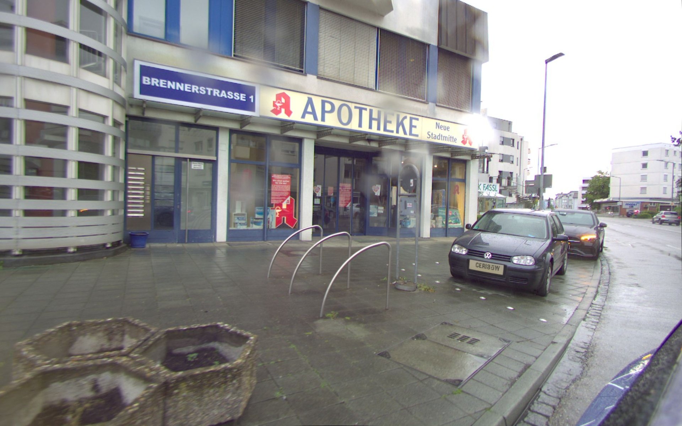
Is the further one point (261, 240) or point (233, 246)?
point (261, 240)

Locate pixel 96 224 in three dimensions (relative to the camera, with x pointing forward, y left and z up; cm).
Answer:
(669, 456, -28)

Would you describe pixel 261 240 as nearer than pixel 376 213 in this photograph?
Yes

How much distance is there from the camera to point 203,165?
9.37 m

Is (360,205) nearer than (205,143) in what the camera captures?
No

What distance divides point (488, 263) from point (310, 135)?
258 inches

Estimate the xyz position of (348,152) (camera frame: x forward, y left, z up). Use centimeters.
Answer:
(1298, -44, 200)

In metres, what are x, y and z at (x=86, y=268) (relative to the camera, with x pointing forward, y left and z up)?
(5.89, 4.19, -0.97)

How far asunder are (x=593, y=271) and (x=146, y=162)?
36.4ft

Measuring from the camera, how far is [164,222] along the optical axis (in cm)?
900

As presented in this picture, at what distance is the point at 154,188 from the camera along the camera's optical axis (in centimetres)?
885

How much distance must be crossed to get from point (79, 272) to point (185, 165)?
524cm

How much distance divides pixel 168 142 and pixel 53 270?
5409 millimetres

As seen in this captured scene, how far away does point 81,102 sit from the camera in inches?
253

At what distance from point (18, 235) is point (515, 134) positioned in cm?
6808

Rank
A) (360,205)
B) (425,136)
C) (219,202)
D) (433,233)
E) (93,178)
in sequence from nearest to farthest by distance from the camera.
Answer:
(93,178) < (219,202) < (425,136) < (433,233) < (360,205)

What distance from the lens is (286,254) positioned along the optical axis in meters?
8.22

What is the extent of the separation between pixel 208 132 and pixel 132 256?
448cm

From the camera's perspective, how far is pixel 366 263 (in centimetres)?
770

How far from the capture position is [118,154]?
767 centimetres

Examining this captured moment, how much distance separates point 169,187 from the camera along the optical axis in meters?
9.06

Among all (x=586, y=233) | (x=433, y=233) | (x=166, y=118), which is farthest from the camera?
(x=433, y=233)

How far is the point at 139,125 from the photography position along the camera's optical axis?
31.5ft
